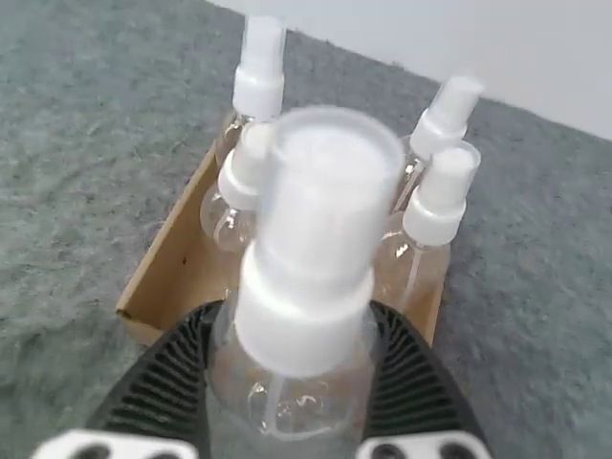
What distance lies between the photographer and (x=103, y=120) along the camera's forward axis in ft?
1.167

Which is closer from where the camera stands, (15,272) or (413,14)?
(15,272)

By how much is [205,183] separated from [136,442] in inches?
9.54

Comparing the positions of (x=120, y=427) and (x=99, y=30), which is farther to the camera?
(x=99, y=30)

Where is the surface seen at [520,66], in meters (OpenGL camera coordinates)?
(0.208, 0.166, -0.438)

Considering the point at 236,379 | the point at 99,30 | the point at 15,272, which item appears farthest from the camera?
the point at 99,30

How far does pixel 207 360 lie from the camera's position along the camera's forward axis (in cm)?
11.1

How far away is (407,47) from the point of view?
0.465 m

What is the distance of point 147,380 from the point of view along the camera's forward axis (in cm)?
9.2

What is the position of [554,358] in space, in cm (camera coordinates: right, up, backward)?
(17.3, -9.2, -31.3)

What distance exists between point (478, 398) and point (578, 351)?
90mm

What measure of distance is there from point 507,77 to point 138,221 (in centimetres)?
38.7

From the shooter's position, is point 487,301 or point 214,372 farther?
point 487,301

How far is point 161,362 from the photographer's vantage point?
0.318 ft

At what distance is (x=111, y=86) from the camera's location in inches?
14.74

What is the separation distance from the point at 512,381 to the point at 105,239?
301 millimetres

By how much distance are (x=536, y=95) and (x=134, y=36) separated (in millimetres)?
409

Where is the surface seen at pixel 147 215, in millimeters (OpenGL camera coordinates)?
(-124, 11, -321)

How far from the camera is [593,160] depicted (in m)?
0.428

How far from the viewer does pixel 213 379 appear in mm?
113

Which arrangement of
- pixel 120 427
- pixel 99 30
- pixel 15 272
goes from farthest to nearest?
pixel 99 30 > pixel 15 272 > pixel 120 427

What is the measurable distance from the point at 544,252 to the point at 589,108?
194mm

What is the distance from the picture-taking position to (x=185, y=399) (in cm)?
9.0
